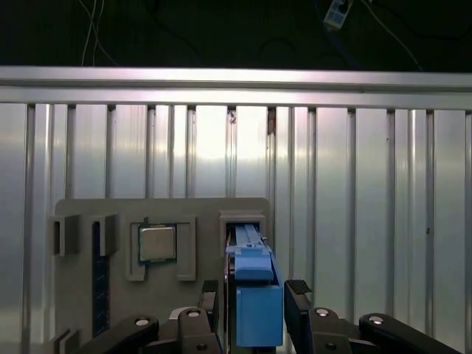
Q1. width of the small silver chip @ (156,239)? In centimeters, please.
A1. 3.2

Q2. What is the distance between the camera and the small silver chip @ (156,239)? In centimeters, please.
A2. 27.0

